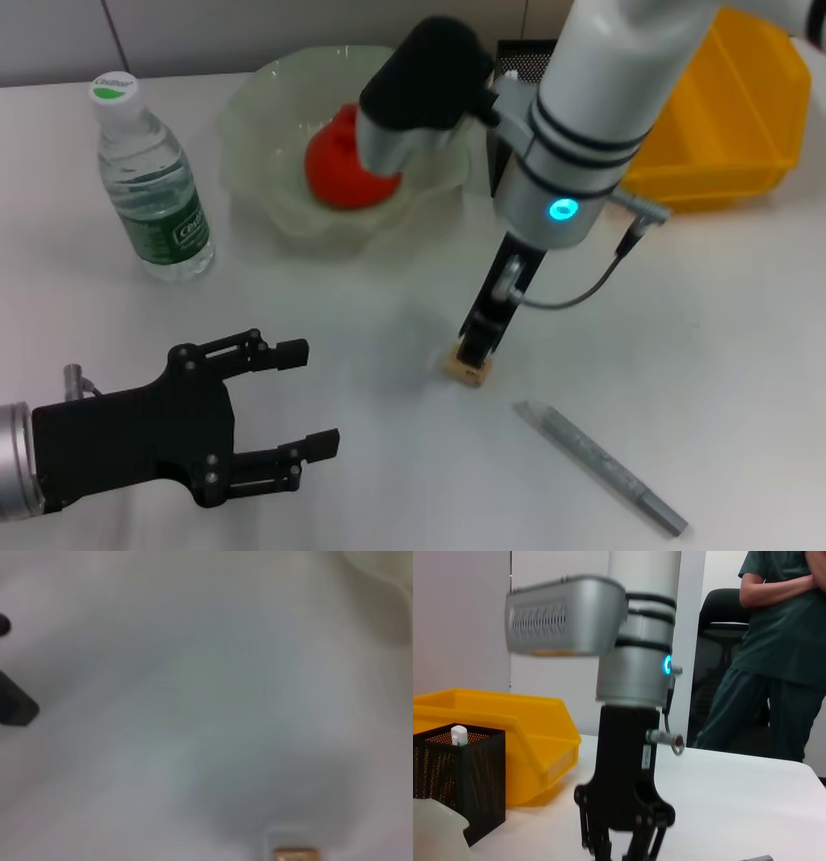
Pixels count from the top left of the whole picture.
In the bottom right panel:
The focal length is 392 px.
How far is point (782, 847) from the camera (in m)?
0.439
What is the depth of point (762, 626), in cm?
147.5
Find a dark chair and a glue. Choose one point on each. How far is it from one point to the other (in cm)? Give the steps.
Dark chair: pixel (716, 654), depth ≈ 231.9 cm
Glue: pixel (458, 735), depth ≈ 37.9 cm
Gap in the image plane ≈ 82.0 cm
Depth gap = 231.9 − 37.9 = 194.0 cm
Total distance = √(gap in the image plane² + depth gap²) = √(82.0² + 194.0²) = 210.6 cm
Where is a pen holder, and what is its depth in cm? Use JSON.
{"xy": [458, 783], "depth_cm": 38.6}
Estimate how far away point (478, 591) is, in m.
0.729
